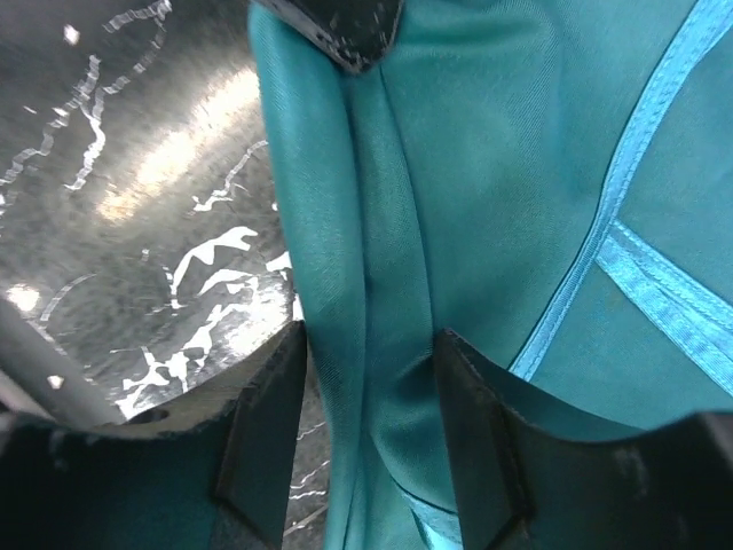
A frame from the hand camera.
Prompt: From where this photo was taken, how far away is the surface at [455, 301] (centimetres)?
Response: 14.7 cm or so.

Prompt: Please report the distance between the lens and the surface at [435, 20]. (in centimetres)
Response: The surface at [435, 20] sits about 12.4 cm away.

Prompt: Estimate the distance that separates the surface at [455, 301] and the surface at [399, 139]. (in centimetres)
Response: Best guess: 5.4 cm.

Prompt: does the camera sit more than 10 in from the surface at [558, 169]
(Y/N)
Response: N.

